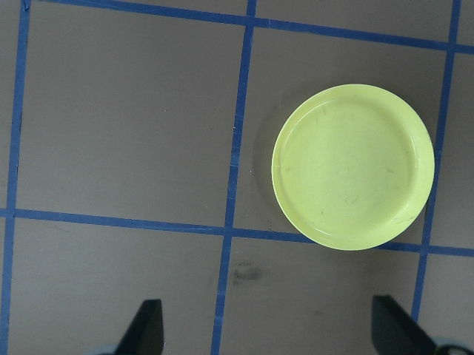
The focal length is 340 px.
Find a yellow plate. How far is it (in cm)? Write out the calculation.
Location: (352, 162)
Edge pixels: (352, 84), (352, 249)
Apparent size = 249 − 84 = 165 px
Physical size ≈ 18.4 cm
Distance = focal length × physical size ÷ apparent size = 340 × 18.4 ÷ 165 = 37.9 cm
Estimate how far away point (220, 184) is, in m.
0.389
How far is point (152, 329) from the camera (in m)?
0.129
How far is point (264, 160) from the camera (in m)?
0.389
